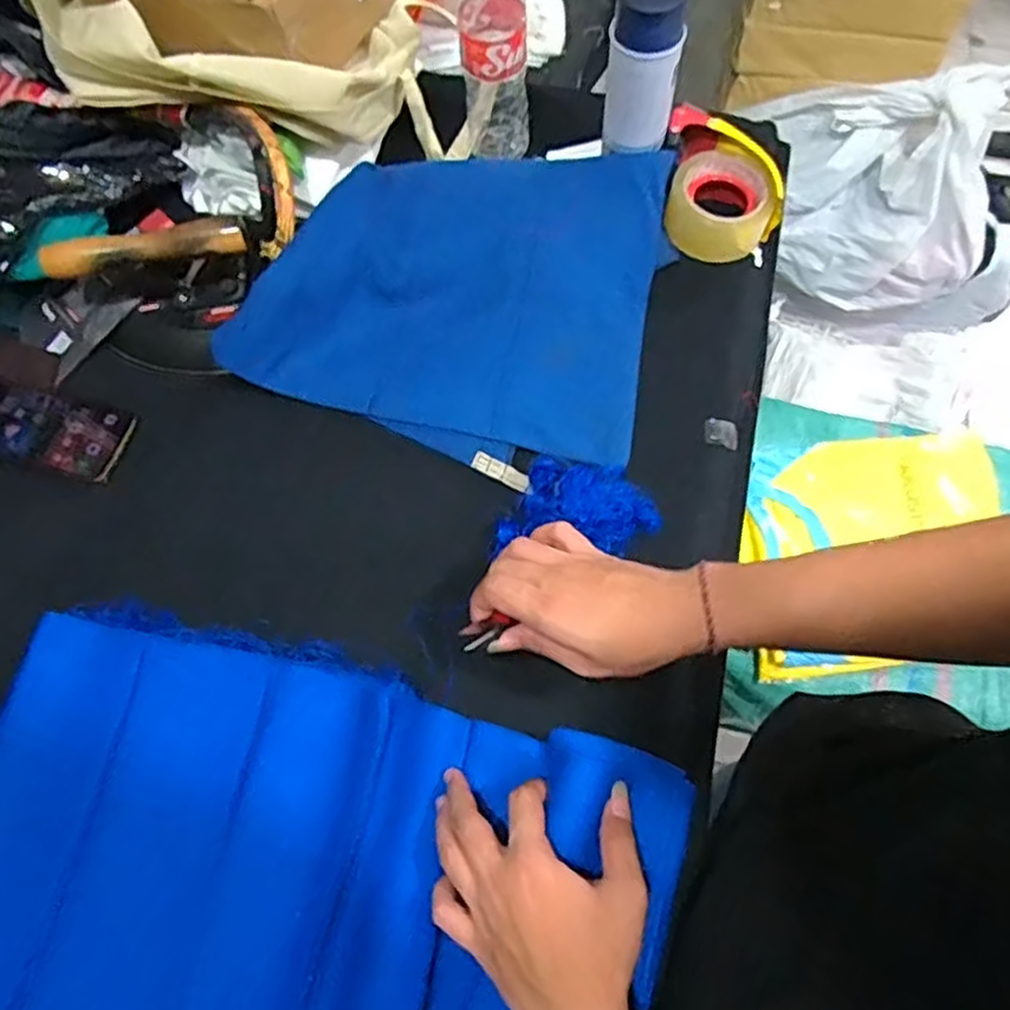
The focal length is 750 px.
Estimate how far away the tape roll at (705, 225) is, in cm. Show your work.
Edges: (665, 205), (780, 205)
Real size: about 11.6 cm
Size in the image = 780 - 665 = 115 px
Distance from the camera = focal length * real size / size in the image = 750 * 11.6 / 115 = 75.7 cm
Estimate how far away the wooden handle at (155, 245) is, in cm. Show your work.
Edges: (39, 263), (244, 233)
Real size: about 18.0 cm
Size in the image = sqrt((244 - 39)^2 + (263 - 233)^2) = 207 px
Distance from the camera = focal length * real size / size in the image = 750 * 18.0 / 207 = 65.2 cm
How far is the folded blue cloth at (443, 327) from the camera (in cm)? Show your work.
Edges: (216, 333), (645, 330)
Real size: about 40.5 cm
Size in the image = sqrt((645 - 216)^2 + (333 - 330)^2) = 429 px
Distance from the camera = focal length * real size / size in the image = 750 * 40.5 / 429 = 70.8 cm
